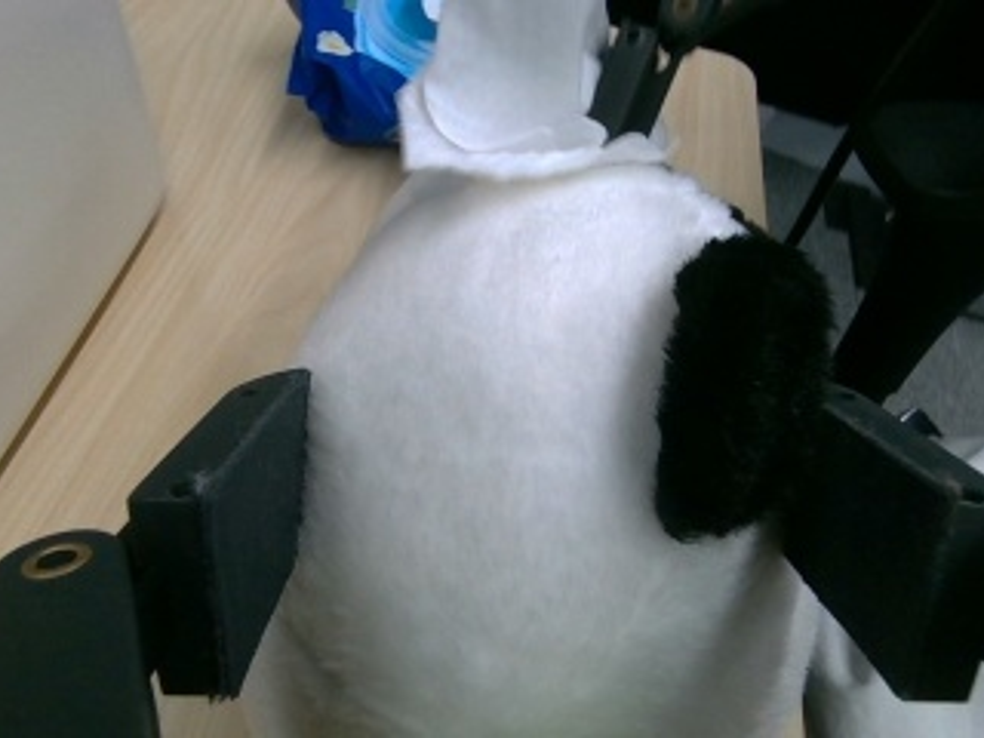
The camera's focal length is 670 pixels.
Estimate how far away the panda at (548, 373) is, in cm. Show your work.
Real size: about 7.3 cm
Opposite edges: (299, 362), (821, 386)
Size in pixels = sqrt((821 - 299)^2 + (386 - 362)^2) = 523 px
Depth = focal length * real size / size in pixels = 670 * 7.3 / 523 = 9.4 cm
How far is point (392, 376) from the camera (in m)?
0.093
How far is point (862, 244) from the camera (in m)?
1.412
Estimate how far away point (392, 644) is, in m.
0.092
